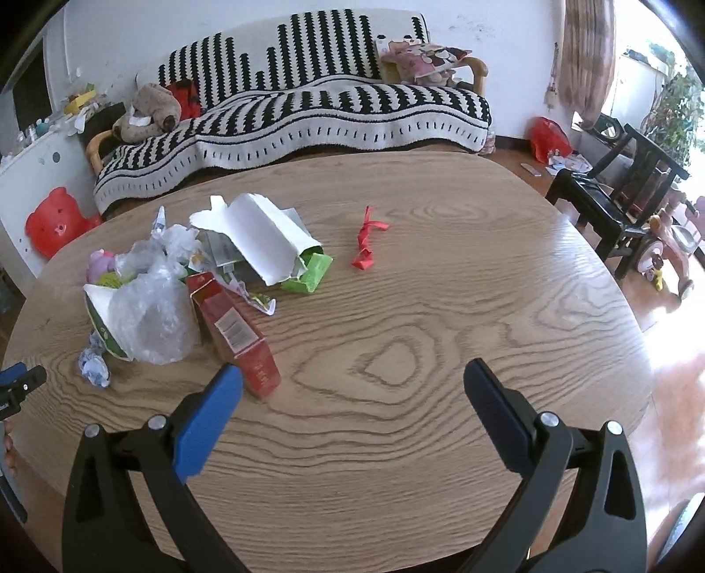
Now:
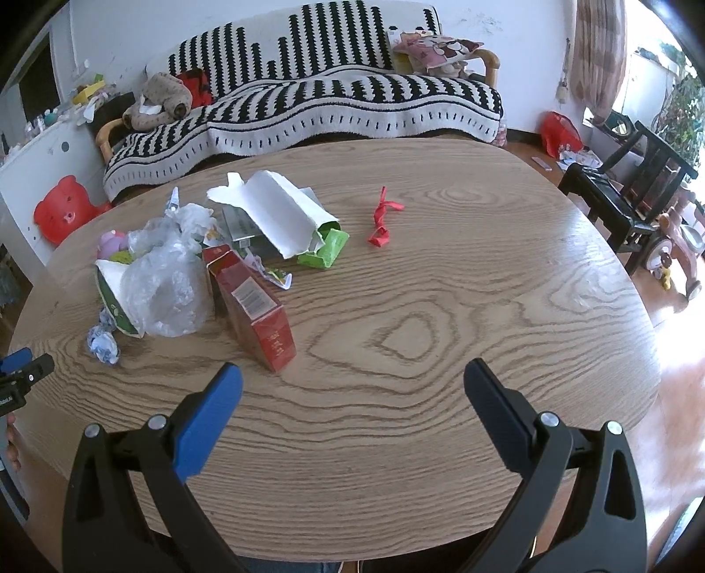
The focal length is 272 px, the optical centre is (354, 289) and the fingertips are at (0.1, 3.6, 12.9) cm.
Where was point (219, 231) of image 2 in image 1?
[204, 255]
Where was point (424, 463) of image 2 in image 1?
[409, 487]
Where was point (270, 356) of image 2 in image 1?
[255, 385]
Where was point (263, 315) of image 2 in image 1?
[245, 348]
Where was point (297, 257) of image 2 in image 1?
[280, 283]
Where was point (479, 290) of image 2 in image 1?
[465, 312]
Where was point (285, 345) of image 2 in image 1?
[269, 374]
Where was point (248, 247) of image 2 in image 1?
[232, 272]
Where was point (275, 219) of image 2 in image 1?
[258, 244]
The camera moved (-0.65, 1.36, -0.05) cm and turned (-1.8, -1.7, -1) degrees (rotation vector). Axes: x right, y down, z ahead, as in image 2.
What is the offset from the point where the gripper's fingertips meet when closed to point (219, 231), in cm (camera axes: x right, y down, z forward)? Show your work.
Same point in image 1: (204, 255)
Lens distortion: too large to triangulate
Estimated depth ≈ 24.9 cm
Right of the camera ≈ -13.8 cm
Down from the camera ≈ -5.9 cm
Offset = (right, down, depth) - fingertips = (-13.8, -5.9, 24.9) - (0.1, 3.6, 12.9) = (-13.9, -9.5, 12.0) cm
Would the fingertips close on that exact spot? no
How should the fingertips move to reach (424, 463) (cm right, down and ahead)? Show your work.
Same point in image 1: (409, 487)
Lens distortion: too large to triangulate
Estimated depth ≈ 14.0 cm
Right of the camera ≈ 4.4 cm
Down from the camera ≈ 10.9 cm
Offset = (right, down, depth) - fingertips = (4.4, 10.9, 14.0) - (0.1, 3.6, 12.9) = (4.3, 7.3, 1.1) cm
Would the fingertips close on that exact spot? no
